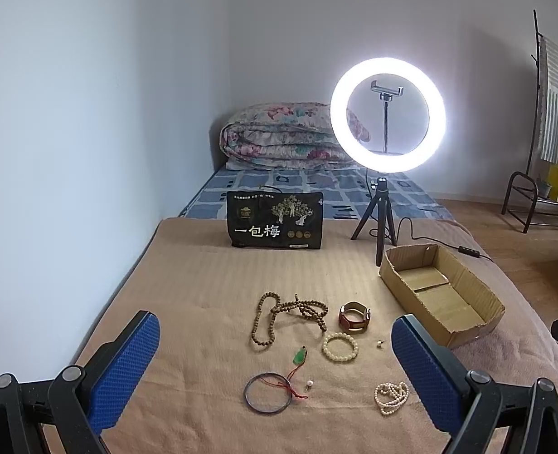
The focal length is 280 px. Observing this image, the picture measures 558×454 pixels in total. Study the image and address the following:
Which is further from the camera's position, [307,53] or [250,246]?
[307,53]

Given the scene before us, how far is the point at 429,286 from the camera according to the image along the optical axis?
0.547 m

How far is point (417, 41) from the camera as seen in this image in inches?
56.09

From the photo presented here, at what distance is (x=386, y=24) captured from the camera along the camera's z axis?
4.566ft

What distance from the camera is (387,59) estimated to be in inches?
18.45

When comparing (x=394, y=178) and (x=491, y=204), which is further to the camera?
(x=491, y=204)

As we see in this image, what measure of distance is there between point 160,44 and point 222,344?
0.843 metres

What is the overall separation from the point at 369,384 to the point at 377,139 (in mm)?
1744

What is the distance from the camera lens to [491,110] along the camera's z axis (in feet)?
5.147

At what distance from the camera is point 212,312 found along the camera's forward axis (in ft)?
1.653

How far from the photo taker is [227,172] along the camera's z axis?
138.1cm

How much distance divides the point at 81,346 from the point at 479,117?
250.9 cm

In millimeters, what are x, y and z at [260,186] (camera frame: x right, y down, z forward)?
(-77, -173, 1180)

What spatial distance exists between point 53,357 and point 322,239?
68.9 cm

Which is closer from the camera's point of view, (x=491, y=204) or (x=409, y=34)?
(x=409, y=34)

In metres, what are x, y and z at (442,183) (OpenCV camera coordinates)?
(1.274, -0.348, 1.894)

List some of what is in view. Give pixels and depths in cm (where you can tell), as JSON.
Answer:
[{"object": "tan blanket", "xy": [190, 294], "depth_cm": 54.5}, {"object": "thin bangle", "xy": [266, 392]}, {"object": "wristwatch", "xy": [354, 315], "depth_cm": 49.4}, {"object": "green pendant", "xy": [300, 354], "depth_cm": 41.8}, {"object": "brown bead strand", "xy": [277, 309]}, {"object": "cream bead bracelet", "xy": [339, 347]}]

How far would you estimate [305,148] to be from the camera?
4.473 ft
